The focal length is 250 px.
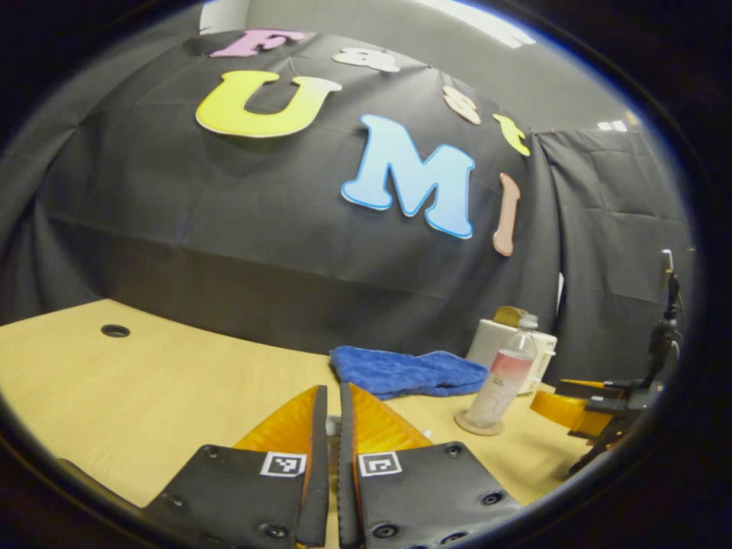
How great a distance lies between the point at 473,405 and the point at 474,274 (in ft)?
1.453

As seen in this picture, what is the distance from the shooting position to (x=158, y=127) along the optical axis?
0.341 metres

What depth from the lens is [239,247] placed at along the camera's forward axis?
455 mm

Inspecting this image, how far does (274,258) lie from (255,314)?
0.144 metres

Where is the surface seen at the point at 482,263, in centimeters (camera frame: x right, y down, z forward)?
(34.9, -3.9, 67.0)

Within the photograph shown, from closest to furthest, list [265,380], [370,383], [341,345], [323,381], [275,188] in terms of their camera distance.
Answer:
[265,380]
[370,383]
[323,381]
[275,188]
[341,345]

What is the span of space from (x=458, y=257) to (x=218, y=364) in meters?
0.627

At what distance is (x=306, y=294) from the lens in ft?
1.663

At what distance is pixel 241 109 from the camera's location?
0.424 metres

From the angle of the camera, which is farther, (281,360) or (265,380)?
(281,360)

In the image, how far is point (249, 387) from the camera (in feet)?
0.932

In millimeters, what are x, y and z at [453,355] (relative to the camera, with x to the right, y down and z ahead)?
(237, 237, 584)

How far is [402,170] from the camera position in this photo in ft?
1.911

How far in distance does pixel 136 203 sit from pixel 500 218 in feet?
3.394

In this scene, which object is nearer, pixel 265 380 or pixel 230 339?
pixel 265 380

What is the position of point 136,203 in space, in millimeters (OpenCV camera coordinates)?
(-517, -200, 352)

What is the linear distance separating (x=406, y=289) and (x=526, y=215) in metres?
0.631

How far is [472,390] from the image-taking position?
1.446 ft

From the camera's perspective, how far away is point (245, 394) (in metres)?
0.262

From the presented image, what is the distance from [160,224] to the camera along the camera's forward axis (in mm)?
385

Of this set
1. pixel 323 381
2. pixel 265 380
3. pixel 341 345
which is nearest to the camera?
pixel 265 380

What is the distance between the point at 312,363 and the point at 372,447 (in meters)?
0.418
